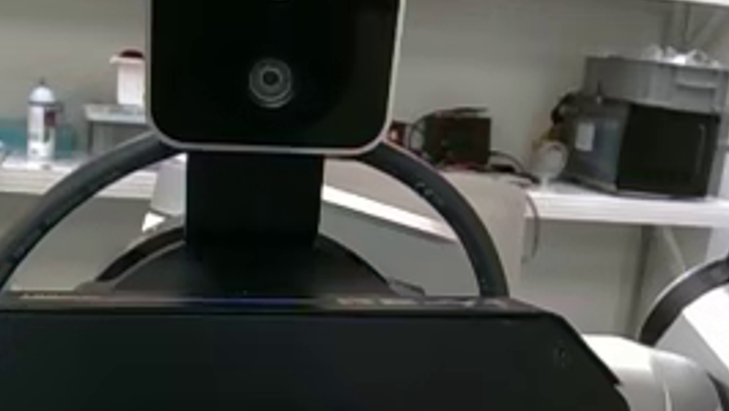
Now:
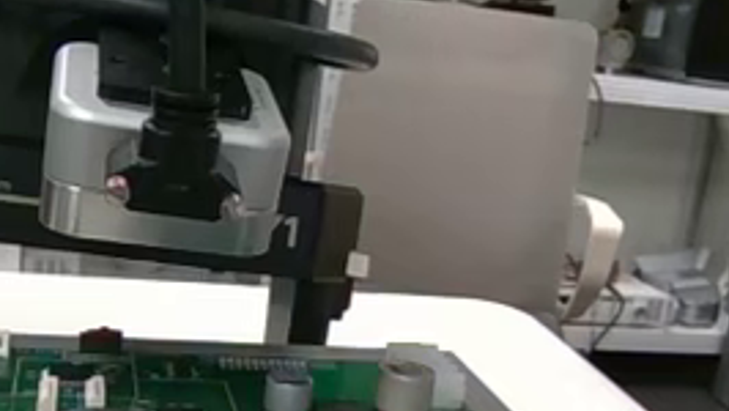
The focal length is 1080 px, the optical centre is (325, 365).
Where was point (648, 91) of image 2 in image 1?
[582, 205]
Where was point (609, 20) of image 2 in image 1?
[543, 130]
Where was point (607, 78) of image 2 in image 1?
[543, 192]
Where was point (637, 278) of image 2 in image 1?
hidden
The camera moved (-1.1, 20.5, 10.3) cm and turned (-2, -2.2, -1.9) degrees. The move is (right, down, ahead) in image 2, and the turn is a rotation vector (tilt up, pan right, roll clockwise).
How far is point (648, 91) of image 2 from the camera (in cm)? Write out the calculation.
Same point in image 1: (582, 205)
Lens distortion: small
Without the rotation = (582, 205) rotated by (2, 2.2, 1.9) degrees = (634, 174)
Disparity in y = 174 − 91 = 83 px
Pixels from centre = 174 − 365 = -191 px
Depth = (focal length × move down − pixels from centre × move ahead) / disparity = (1080 × 20.5 − (-191) × 10.3) / 83 = (22140 − (-1967.3)) / 83 = 24107.3 / 83 = 290.4 cm
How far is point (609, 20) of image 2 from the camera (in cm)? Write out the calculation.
Same point in image 1: (543, 130)
Lens distortion: small
Without the rotation = (543, 130) rotated by (2, 2.2, 1.9) degrees = (597, 96)
Disparity in y = 96 − 20 = 76 px
Pixels from centre = 96 − 365 = -269 px
Depth = (focal length × move down − pixels from centre × move ahead) / disparity = (1080 × 20.5 − (-269) × 10.3) / 76 = (22140 − (-2770.7)) / 76 = 24910.7 / 76 = 327.8 cm
